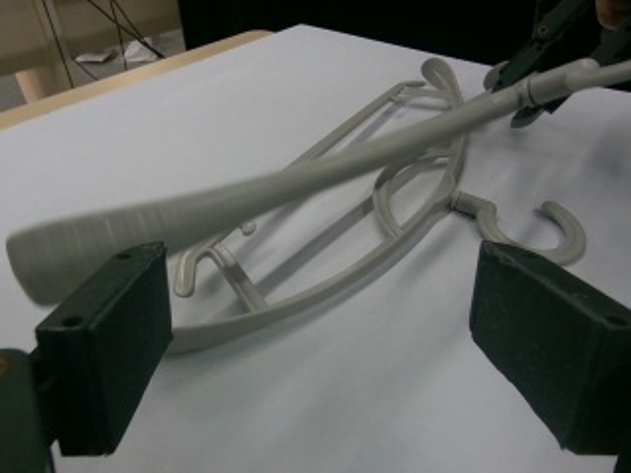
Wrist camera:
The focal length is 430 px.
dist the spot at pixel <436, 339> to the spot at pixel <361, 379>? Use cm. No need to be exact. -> 5 centimetres
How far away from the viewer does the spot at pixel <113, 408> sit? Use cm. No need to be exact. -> 7 centimetres
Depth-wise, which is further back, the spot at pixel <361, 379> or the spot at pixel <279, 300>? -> the spot at pixel <279, 300>
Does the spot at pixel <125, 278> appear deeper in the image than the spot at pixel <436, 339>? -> no
